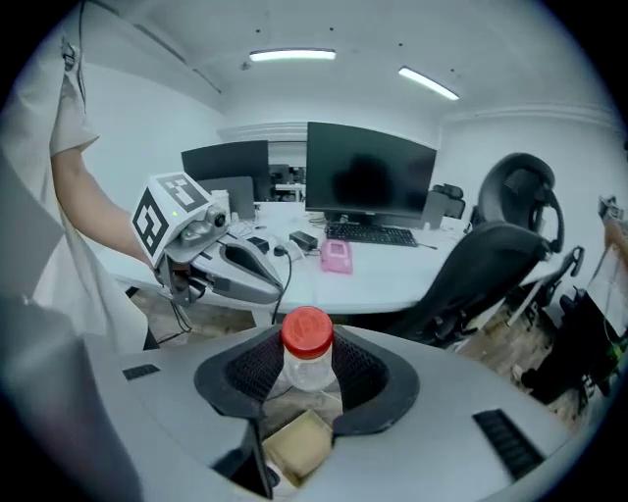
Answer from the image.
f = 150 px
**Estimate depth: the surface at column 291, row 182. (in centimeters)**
308 cm.

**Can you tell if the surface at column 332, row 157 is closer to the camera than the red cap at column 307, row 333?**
No.

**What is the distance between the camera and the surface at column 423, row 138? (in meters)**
2.30 m.

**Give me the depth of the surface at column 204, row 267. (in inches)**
5 in.

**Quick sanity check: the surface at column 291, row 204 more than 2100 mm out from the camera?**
No.

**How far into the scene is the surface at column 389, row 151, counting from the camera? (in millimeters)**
504 mm.

